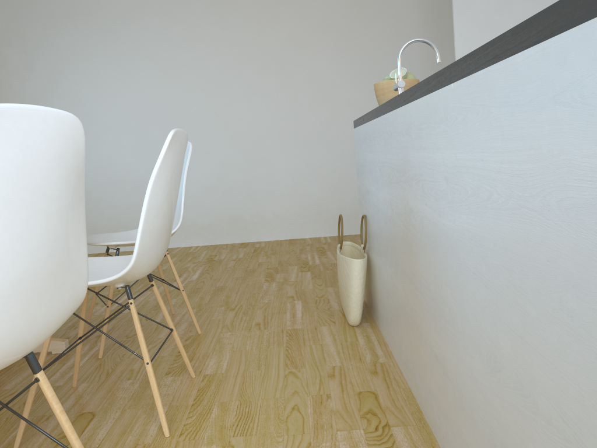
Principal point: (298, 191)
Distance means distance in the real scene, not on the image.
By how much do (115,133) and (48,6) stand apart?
4.32 feet

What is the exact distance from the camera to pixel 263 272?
11.8 feet

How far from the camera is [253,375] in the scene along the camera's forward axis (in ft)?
6.18

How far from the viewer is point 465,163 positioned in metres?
1.00

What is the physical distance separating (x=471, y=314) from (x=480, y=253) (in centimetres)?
15

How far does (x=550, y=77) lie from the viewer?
0.66 metres

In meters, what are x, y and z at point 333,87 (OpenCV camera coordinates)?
(0.33, -0.98, 4.89)

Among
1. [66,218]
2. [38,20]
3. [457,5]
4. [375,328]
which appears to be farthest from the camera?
[38,20]

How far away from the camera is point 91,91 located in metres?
4.86

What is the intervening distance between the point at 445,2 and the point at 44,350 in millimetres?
4541

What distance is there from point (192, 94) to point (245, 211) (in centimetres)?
121

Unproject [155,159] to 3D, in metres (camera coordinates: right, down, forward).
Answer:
(-1.36, -0.30, 4.91)

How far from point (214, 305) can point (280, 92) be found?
2577 millimetres

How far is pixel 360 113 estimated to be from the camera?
16.1ft

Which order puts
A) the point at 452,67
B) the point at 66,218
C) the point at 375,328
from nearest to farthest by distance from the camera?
1. the point at 66,218
2. the point at 452,67
3. the point at 375,328

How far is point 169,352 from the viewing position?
2.18m

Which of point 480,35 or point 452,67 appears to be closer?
point 452,67

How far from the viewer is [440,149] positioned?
45.7 inches

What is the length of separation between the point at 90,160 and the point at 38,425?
11.9 ft

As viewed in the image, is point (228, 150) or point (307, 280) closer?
point (307, 280)

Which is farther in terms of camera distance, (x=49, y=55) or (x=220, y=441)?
(x=49, y=55)

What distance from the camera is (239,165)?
16.2 feet

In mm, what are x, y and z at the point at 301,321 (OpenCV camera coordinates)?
(13, 622, 2474)
